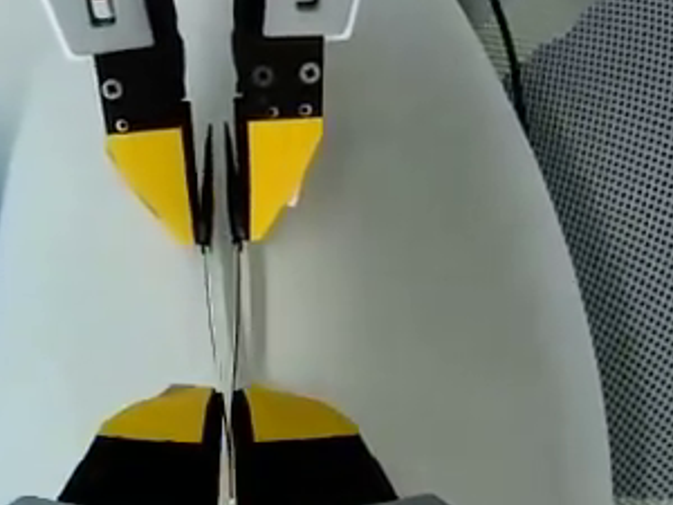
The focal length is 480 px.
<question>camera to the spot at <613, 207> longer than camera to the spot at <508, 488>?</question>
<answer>Yes.</answer>
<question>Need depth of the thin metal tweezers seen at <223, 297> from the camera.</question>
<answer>Approximately 6.0in.</answer>
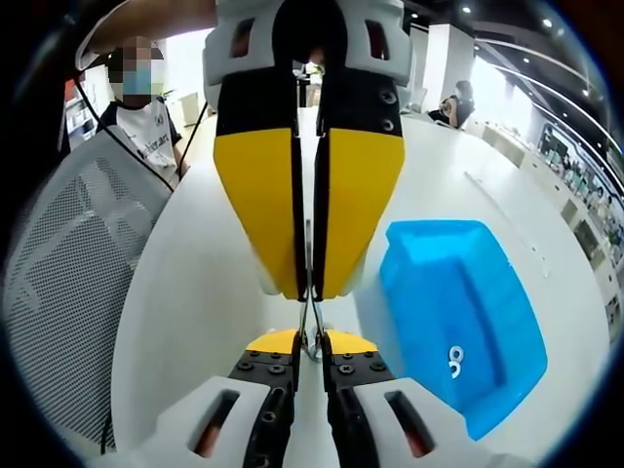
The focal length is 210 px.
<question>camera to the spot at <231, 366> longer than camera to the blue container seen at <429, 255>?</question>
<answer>No.</answer>
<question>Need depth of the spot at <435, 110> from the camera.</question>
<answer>Approximately 63.9in.</answer>
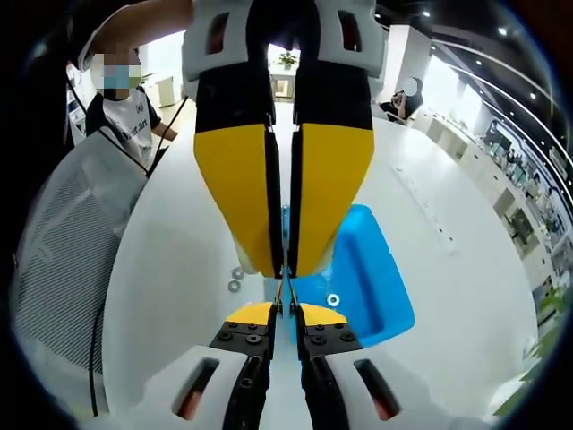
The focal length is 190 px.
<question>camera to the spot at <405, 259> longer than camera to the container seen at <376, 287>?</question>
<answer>Yes.</answer>
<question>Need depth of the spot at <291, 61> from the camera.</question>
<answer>Approximately 84.3in.</answer>
